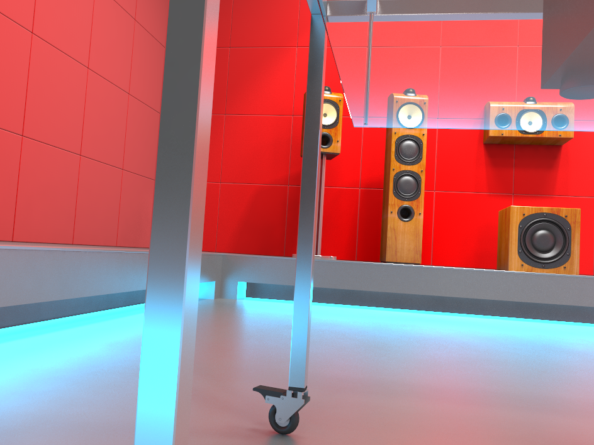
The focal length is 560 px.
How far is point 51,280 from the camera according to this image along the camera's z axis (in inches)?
61.7

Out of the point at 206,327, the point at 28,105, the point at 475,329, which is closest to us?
the point at 206,327

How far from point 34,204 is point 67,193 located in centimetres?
28

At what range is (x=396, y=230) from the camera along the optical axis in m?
3.22

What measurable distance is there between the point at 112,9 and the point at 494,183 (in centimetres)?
265

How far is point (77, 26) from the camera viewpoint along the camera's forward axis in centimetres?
301

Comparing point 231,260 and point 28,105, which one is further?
point 231,260

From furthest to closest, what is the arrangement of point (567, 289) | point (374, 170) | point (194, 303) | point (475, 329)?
point (374, 170) > point (567, 289) > point (475, 329) > point (194, 303)

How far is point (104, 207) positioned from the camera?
134 inches

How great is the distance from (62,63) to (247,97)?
1.42 m

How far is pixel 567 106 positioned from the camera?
2.25 feet

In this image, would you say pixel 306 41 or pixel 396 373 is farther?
pixel 306 41

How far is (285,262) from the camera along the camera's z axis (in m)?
3.08

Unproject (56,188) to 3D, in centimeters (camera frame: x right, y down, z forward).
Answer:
(-126, -18, 290)

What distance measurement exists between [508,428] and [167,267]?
829mm

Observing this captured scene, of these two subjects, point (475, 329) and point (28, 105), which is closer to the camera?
point (475, 329)

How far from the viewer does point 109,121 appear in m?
3.40

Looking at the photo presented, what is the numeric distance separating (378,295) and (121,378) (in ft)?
7.24

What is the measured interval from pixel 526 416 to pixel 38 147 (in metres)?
2.51

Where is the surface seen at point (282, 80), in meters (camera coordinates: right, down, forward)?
(-0.10, -1.01, 3.98)

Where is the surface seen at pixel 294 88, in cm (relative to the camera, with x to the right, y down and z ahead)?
(-2, -95, 396)

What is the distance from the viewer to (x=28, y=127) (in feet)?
8.69

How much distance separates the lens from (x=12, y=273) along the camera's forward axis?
140 centimetres
